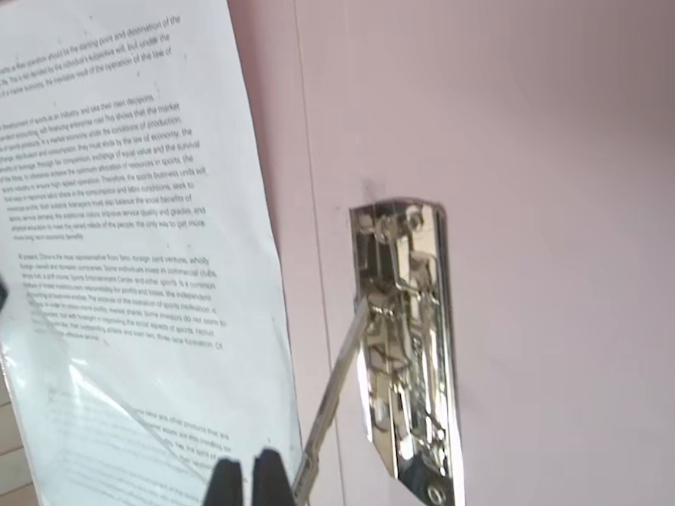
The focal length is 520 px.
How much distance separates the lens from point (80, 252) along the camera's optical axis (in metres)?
0.26

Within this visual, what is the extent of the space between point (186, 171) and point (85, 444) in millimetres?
183

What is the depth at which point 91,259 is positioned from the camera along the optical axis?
254 millimetres

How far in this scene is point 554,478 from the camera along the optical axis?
0.15 metres

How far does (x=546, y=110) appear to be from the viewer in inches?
5.21

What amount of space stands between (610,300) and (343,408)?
11.8cm

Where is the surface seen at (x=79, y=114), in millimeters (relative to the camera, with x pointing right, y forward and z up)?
(-126, 226, 62)

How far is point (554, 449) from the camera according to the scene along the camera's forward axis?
0.503 ft

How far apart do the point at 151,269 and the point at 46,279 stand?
8.2 cm

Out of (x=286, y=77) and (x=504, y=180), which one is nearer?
(x=504, y=180)

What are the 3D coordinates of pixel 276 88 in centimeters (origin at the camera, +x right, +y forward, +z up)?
(-2.7, 21.0, 6.5)

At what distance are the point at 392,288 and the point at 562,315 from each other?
5.5 centimetres

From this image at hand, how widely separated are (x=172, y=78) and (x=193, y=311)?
0.329 ft

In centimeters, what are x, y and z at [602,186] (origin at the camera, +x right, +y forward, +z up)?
(5.7, 12.8, 1.5)

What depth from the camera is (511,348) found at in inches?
6.13

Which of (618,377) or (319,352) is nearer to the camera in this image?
(618,377)

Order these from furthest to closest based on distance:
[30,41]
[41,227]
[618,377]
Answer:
[41,227] → [30,41] → [618,377]

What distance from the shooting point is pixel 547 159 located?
135 millimetres

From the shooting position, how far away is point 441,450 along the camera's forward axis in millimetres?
184

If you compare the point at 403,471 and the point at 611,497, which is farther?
the point at 403,471

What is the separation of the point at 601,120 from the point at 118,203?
0.20 metres

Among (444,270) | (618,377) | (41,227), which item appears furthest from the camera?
(41,227)

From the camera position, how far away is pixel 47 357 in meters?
0.29
